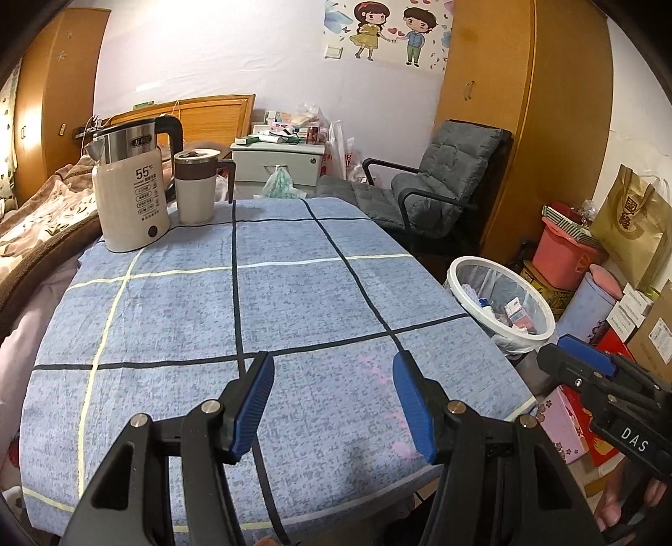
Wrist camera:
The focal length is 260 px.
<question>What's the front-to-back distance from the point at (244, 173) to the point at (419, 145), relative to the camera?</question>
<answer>0.343 m, approximately.</answer>
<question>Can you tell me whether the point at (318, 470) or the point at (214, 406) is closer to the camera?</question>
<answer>The point at (214, 406).</answer>
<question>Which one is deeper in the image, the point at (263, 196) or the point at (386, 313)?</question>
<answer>I think the point at (263, 196).</answer>
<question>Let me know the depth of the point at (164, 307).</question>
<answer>That's 0.256 m.</answer>
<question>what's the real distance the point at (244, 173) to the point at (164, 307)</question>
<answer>~0.897 m</answer>
